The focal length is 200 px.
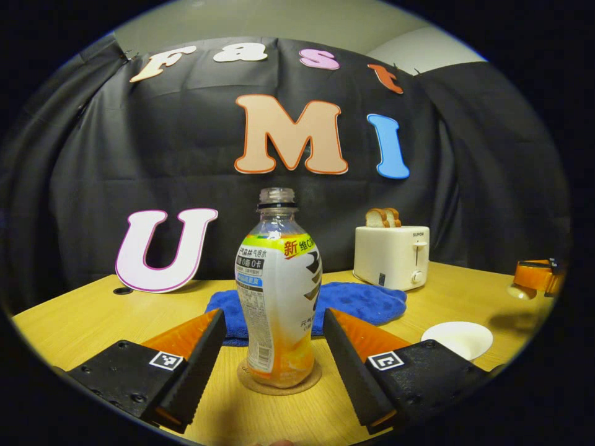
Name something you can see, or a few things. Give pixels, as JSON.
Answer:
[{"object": "coaster", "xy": [280, 389]}, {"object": "water bottle", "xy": [278, 291]}, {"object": "counter", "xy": [84, 322]}]

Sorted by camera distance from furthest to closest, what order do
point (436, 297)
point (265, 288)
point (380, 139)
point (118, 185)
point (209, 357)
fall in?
point (380, 139)
point (118, 185)
point (436, 297)
point (265, 288)
point (209, 357)

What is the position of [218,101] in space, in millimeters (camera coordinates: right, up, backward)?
(-280, 521, -568)

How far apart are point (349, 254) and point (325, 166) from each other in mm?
377

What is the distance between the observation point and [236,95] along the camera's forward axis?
22.80 inches

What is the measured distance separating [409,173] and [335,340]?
87.3 centimetres

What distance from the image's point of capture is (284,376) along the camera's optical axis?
0.431 ft

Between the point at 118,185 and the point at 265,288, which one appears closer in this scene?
the point at 265,288

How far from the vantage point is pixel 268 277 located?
0.427 ft

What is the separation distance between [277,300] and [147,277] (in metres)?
0.511

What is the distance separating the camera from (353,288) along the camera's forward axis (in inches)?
15.39

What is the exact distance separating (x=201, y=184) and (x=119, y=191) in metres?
0.354

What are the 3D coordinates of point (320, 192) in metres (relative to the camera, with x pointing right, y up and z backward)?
(0.082, 0.121, -0.679)

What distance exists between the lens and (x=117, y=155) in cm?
49.9

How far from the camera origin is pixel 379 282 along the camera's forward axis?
48.8 cm

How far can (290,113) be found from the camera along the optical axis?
619 millimetres

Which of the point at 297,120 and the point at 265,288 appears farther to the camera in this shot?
the point at 297,120

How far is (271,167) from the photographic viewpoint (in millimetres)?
613
